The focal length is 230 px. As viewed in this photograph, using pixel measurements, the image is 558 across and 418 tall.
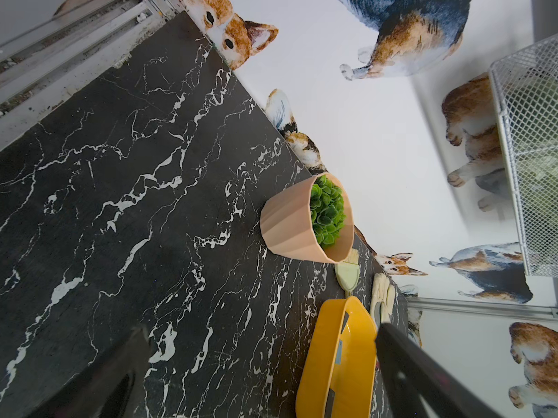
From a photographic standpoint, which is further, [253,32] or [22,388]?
[253,32]

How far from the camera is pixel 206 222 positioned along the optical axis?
341mm

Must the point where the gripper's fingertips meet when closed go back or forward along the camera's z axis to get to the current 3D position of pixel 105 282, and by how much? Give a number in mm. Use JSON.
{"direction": "forward", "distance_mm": 144}

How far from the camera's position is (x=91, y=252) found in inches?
9.23

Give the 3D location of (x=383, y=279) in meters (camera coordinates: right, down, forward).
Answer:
(0.325, 0.206, 0.759)

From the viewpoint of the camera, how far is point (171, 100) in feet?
1.079

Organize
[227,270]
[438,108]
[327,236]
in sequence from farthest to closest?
[438,108] → [327,236] → [227,270]

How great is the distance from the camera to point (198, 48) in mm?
382

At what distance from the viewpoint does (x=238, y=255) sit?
0.375 m

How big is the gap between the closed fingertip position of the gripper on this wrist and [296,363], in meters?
0.403

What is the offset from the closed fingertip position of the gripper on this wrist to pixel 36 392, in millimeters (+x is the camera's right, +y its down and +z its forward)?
(-204, 100, 96)

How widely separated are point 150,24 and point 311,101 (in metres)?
0.298

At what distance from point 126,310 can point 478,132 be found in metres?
0.596

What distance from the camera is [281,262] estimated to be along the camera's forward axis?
0.449 metres

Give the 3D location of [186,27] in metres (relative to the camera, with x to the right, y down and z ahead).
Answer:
(-0.152, -0.279, 0.370)

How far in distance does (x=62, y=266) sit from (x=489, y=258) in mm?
908

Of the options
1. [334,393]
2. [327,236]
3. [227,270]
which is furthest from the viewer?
[334,393]

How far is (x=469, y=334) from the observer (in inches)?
33.14

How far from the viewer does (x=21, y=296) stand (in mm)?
193

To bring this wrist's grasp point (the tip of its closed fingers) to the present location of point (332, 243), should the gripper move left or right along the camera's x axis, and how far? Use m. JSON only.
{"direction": "right", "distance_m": 0.097}

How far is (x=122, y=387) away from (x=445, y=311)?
3.667ft

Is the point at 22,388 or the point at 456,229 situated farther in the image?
the point at 456,229

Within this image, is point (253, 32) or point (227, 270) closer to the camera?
point (227, 270)

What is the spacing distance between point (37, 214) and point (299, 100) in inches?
17.14

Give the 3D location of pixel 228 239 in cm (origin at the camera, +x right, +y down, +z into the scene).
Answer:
(-8.0, 4.4, 36.7)

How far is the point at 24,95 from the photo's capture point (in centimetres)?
22.4

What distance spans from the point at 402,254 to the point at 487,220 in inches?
9.74
